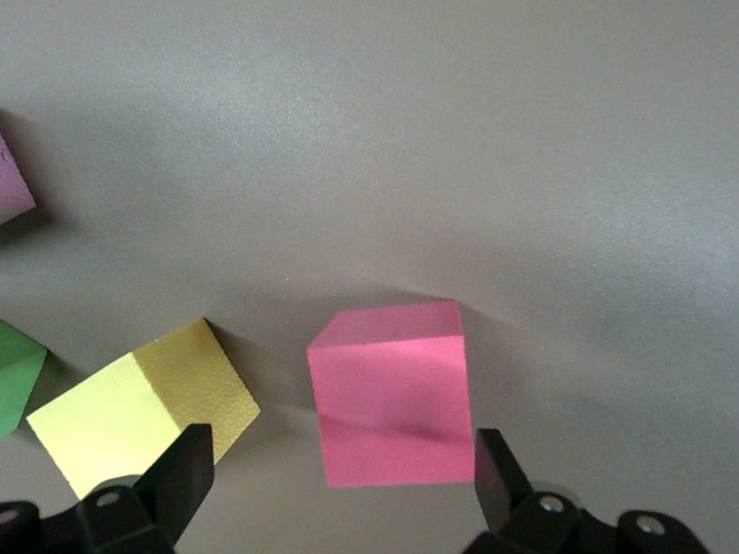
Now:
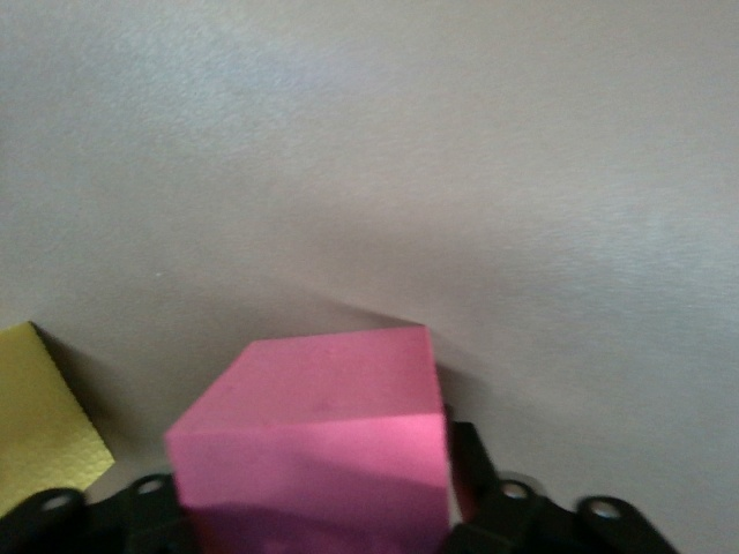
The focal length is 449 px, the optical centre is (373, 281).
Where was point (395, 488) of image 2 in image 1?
[459, 382]
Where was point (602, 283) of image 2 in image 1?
[589, 260]
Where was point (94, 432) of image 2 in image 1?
[246, 390]
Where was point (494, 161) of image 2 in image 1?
[506, 185]
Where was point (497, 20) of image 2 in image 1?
[499, 96]
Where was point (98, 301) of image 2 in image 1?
[248, 300]
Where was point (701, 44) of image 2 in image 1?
[636, 98]
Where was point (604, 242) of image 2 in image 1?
[587, 233]
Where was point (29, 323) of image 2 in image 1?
[203, 318]
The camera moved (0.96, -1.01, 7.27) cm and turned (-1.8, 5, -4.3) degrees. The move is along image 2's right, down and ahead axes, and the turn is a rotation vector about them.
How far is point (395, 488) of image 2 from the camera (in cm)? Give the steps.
Same point in image 1: (459, 382)
Lens distortion: small
With the camera's turn undone = (459, 382) rotated by (1.8, -5, 4.3) degrees = (411, 371)
Parallax in y = 371 - 488 = -117 px
Pixels from centre = 371 - 281 = 90 px
Depth = (focal length · move down - pixels from centre · move ahead) / parallax = (449 · (-1.01) - 90 · 7.27) / (-117) = (-453.49 - 654.3) / (-117) = -1107.79 / (-117) = 9.5 cm
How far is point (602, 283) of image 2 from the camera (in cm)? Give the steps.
Same point in image 1: (589, 260)
Lens distortion: small
With the camera's turn undone = (589, 260) rotated by (1.8, -5, 4.3) degrees = (544, 261)
Parallax in x = 544 - 602 = -58 px
Pixels from centre = 544 - 373 = 171 px
Depth = (focal length · move right - pixels from centre · move ahead) / parallax = (449 · 0.96 - 171 · 7.27) / (-58) = (431.04 - 1243.17) / (-58) = -812.13 / (-58) = 14.0 cm
